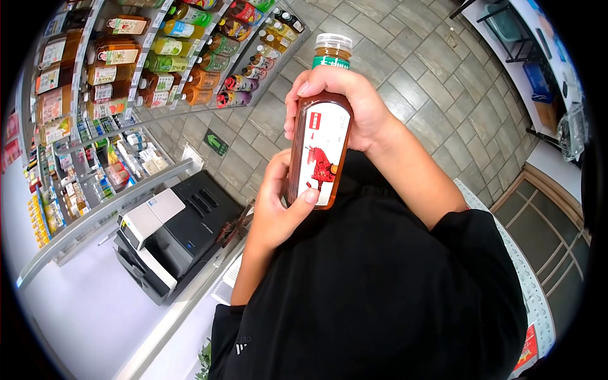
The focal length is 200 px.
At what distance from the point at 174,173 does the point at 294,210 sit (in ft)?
6.819

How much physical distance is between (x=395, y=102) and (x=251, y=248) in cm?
125.1

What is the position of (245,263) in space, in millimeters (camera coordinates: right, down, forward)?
(-91, 126, 292)

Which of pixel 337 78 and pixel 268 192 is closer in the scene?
pixel 337 78

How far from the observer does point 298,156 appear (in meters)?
0.207

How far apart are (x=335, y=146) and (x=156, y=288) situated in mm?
1402

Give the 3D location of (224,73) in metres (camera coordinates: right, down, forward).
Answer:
(-0.401, -0.590, 0.839)

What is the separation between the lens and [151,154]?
5.513 ft

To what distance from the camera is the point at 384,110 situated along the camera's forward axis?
0.589 feet

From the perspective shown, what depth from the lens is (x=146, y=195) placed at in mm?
1629

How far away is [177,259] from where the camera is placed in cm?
118.1

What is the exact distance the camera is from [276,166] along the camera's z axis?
25.5 cm

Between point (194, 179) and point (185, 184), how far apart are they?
0.092 m

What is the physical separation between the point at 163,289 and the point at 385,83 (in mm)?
1998

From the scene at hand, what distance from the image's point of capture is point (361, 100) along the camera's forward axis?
6.49 inches

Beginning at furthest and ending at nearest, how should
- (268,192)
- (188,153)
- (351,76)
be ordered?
(188,153)
(268,192)
(351,76)

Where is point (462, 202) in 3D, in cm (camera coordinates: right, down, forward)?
(26.4, 2.7, 23.7)

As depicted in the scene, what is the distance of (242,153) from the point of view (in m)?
1.601

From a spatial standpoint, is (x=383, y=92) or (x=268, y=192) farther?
(x=383, y=92)

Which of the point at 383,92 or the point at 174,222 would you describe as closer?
the point at 383,92

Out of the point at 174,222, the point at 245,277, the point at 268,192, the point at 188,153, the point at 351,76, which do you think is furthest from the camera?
the point at 188,153

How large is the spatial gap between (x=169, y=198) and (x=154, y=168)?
635 millimetres

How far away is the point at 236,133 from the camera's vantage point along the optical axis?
5.007 ft
